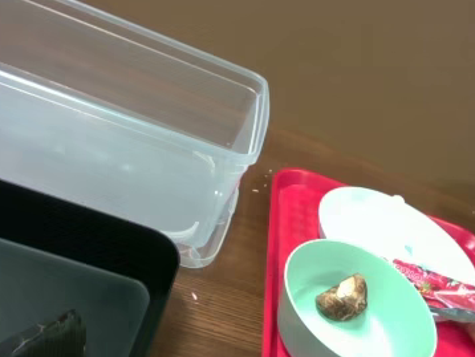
1. The scrap bowl at (358, 311) never gets reached by a sideways scan starting at the image centre if the scan goes which way, right or left?
(A) left (B) right
A
2. To push the scrap bowl at (358, 311) off the farther of the photo's left and right edges, which side of it do I poke, right or left?
(A) left (B) right
B
